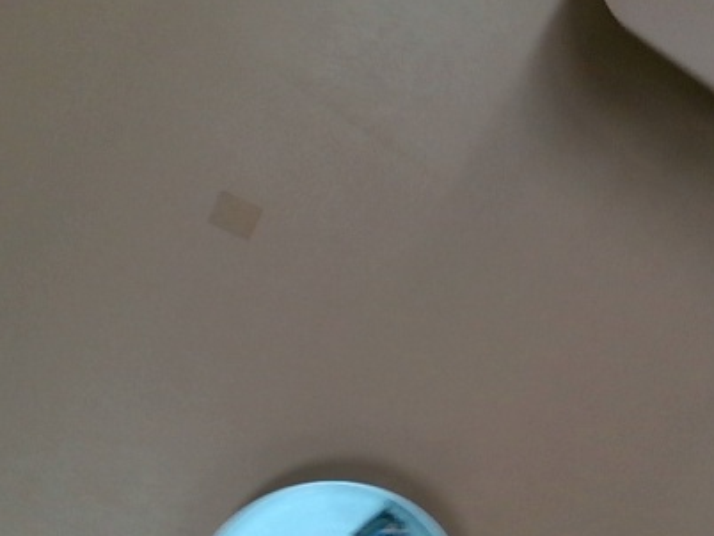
The z-distance from the camera to pixel x=293, y=233 is 465 mm.
The estimated distance from pixel x=652, y=460 to pixel x=649, y=70 is 275 mm.
The depth at pixel x=652, y=460 is 467 mm.
The Euclidean distance from pixel x=244, y=215 to pixel x=199, y=517 measures 206 mm.
